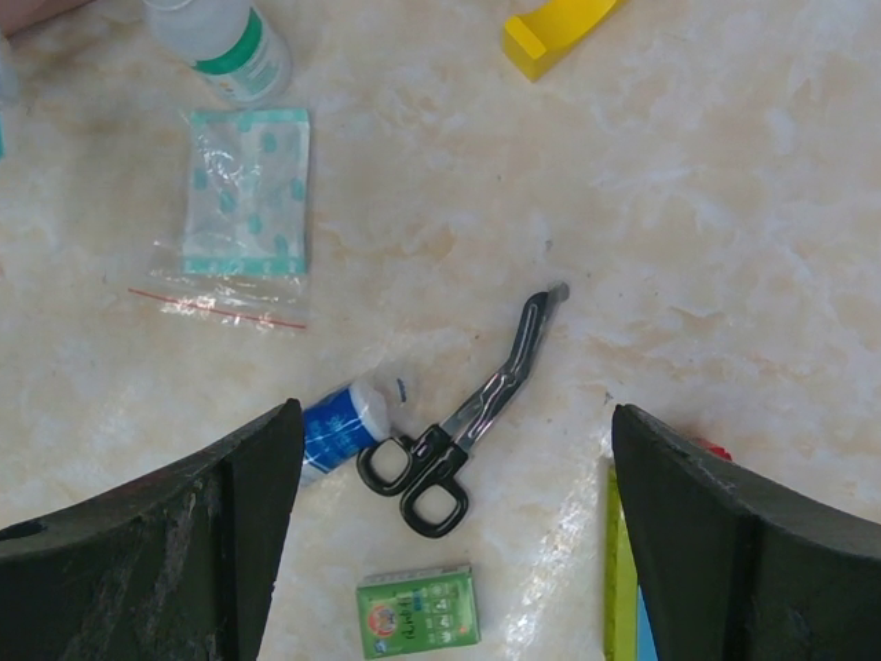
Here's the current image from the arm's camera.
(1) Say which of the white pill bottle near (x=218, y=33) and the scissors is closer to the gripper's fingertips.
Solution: scissors
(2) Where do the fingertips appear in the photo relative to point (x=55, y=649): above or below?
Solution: above
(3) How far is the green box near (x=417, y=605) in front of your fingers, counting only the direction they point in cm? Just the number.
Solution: 0.7
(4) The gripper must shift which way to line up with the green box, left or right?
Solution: left
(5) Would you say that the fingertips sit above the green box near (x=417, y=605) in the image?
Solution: yes
